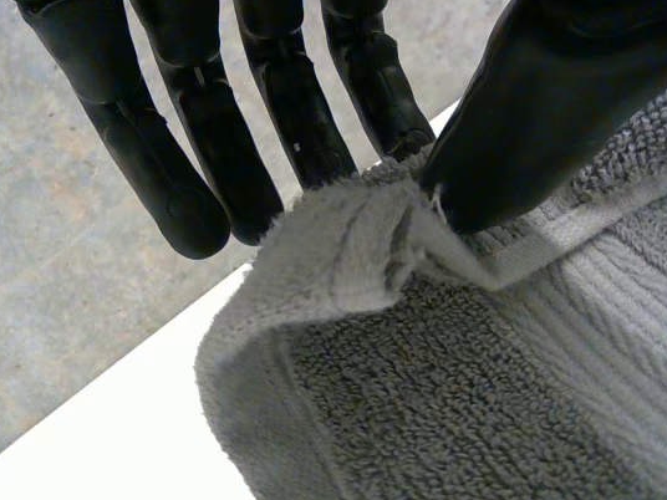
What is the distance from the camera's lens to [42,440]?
0.429 m

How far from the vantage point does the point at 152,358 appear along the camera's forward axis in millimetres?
446

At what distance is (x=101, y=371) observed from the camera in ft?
1.611

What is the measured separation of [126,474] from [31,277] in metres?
0.244

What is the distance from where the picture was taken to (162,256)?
19.51 inches

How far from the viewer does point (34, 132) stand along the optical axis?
1.431ft

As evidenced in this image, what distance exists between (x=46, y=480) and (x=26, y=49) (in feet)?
1.172

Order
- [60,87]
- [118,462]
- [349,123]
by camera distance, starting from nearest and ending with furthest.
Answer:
[118,462], [60,87], [349,123]

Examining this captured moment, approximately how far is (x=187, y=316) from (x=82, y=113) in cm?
21.4

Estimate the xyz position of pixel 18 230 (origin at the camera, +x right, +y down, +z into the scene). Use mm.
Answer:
(-289, -18, 444)

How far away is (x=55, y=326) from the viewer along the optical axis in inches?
18.51

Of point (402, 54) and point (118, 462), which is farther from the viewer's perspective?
point (402, 54)

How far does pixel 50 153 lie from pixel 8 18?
0.380 ft

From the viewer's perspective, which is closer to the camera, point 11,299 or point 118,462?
point 118,462

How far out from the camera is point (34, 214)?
44.7cm

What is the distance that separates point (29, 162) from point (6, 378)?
0.207m

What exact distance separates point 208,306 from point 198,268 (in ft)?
0.176

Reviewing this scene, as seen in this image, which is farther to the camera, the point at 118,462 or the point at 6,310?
the point at 6,310

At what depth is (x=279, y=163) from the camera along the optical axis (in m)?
0.524

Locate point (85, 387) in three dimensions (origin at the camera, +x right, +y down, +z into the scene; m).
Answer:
(-0.248, 0.138, 0.485)

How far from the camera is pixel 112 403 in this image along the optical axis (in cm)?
41.0

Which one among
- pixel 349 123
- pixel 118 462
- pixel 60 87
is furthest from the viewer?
pixel 349 123

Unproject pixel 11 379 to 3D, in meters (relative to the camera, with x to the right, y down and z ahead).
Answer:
(-0.308, 0.125, 0.464)
